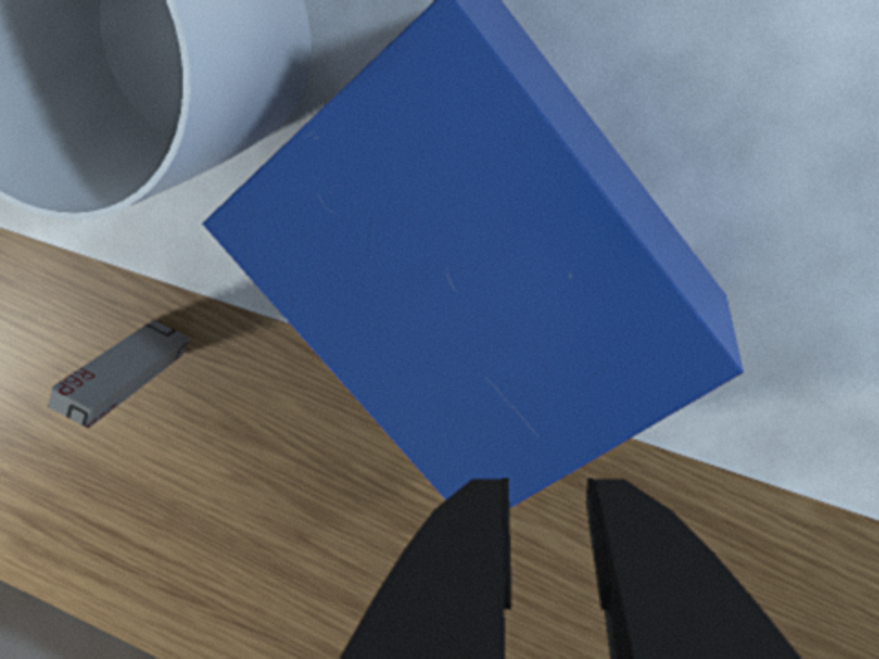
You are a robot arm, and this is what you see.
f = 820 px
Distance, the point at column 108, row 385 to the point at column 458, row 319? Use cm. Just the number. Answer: 15.7
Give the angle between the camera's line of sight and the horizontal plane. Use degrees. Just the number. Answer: 63
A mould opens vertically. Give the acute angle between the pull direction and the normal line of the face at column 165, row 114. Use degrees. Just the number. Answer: 0
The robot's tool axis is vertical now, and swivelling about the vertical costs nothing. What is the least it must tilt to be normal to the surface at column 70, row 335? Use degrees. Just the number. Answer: 0
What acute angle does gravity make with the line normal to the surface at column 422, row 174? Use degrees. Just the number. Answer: 0
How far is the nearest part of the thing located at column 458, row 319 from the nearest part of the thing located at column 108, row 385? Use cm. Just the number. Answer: 9.2
